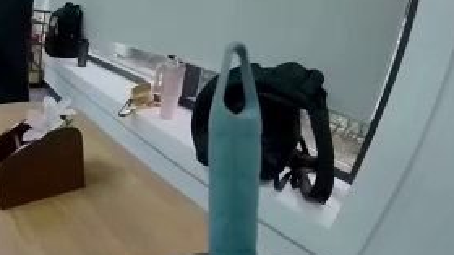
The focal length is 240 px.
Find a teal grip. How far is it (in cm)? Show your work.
Location: (234, 145)
Edges: (209, 188), (258, 188)
Apparent size = 258 − 209 = 49 px
Real size ≈ 1.9 cm
Distance from the camera = focal length × real size / apparent size = 240 × 1.9 / 49 = 9.3 cm
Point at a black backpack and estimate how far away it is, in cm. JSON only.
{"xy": [287, 88], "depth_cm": 58.1}
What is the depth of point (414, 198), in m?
0.451
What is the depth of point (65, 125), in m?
0.351
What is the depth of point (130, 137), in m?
1.089
